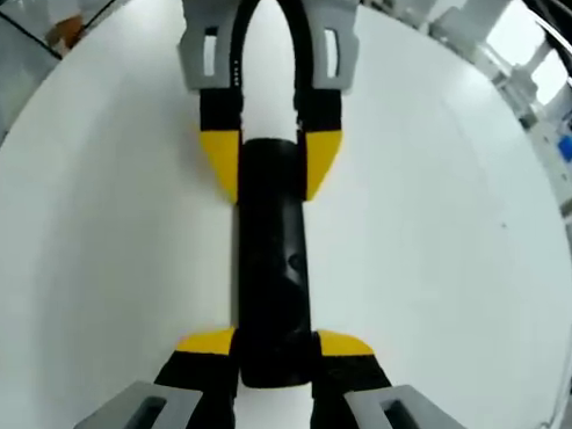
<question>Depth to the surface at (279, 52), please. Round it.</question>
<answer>24cm.</answer>
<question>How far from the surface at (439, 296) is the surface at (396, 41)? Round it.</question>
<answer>49cm.</answer>
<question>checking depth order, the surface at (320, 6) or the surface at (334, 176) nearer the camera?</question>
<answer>The surface at (320, 6).</answer>
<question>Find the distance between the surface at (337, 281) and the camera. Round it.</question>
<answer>15cm.</answer>
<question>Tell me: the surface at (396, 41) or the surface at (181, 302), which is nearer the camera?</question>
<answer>The surface at (181, 302).</answer>
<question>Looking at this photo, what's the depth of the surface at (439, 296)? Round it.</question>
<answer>16cm.</answer>
